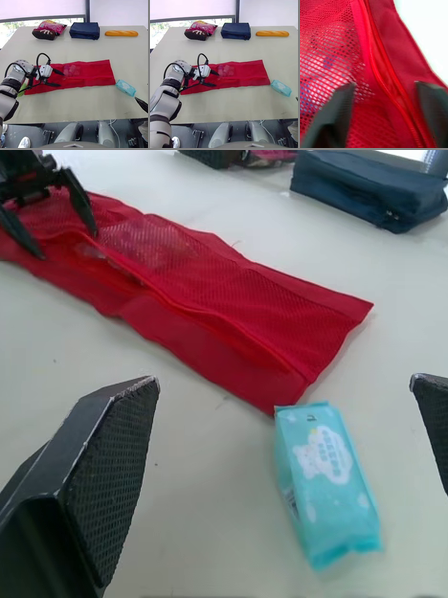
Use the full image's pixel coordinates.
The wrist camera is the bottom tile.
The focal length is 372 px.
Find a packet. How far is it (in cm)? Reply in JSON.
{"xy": [328, 483], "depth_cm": 20.4}
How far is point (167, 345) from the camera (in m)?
0.297
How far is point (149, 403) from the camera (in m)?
0.096
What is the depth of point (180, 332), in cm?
30.3
